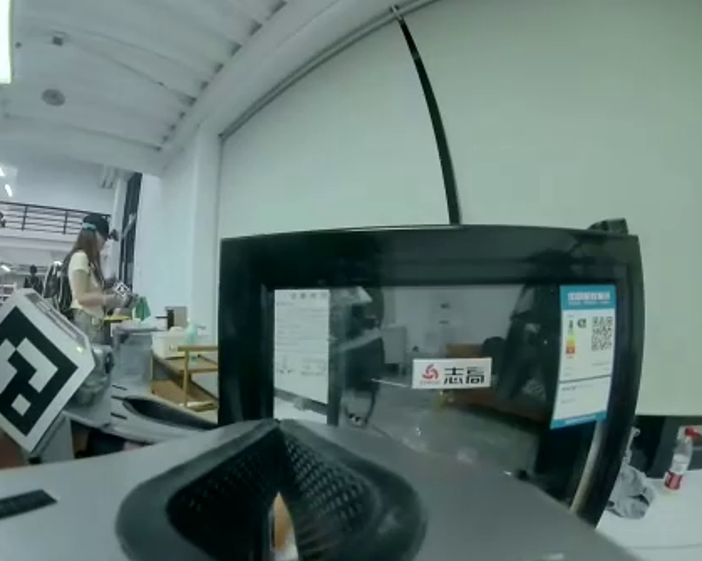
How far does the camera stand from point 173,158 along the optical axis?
2.10 meters

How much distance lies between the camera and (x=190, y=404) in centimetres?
112.7

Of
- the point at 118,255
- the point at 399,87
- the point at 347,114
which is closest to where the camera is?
the point at 399,87

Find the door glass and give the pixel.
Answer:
(436,349)

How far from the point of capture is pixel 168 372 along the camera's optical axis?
143.7cm

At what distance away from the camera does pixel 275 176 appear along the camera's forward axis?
59.49 inches

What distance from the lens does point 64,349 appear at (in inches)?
2.80

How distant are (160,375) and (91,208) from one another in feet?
20.21

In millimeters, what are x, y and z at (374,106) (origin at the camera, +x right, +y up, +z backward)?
(154, 874, -1172)

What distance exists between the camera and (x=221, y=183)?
1.87 metres

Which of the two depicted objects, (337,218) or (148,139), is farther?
(148,139)

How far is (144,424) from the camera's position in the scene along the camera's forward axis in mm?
110

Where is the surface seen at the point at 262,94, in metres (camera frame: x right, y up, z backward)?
(-0.590, 1.411, -1.578)

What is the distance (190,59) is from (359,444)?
96.71 inches

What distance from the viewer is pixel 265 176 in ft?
5.14

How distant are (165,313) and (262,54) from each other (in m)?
2.16

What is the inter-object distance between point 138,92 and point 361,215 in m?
2.25

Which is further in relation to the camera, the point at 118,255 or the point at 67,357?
the point at 118,255
